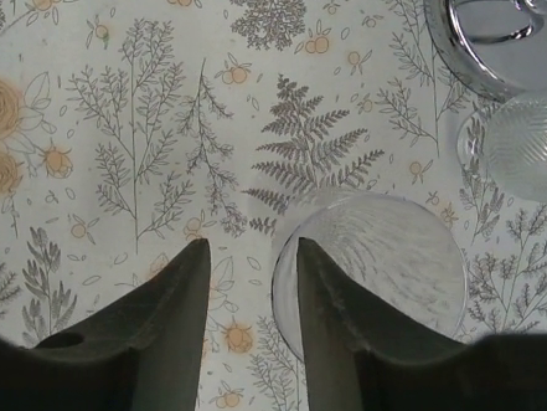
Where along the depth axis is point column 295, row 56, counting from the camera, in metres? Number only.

0.326

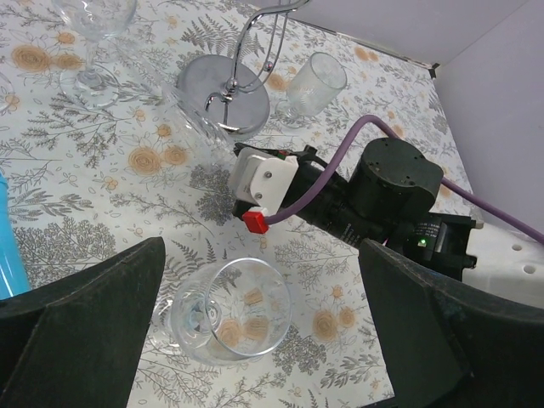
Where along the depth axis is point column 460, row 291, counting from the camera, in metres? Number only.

0.086

